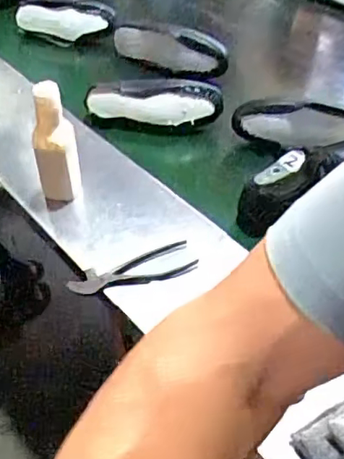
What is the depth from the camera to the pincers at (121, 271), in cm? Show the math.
Edges: (65, 286), (186, 247)
Real span parallel to the image plane: about 19.5 cm
Span in the image = sqrt((186 - 65)^2 + (286 - 247)^2) = 127 px
Focal length: about 560 px
Distance from the camera = focal length * real span / span in the image = 560 * 19.5 / 127 = 86.0 cm
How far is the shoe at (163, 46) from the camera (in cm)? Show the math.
Edges: (113, 41), (228, 57)
Real span parallel to the image plane: about 25.8 cm
Span in the image = sqrt((228 - 113)^2 + (57 - 41)^2) = 116 px
Distance from the camera = focal length * real span / span in the image = 560 * 25.8 / 116 = 124.6 cm
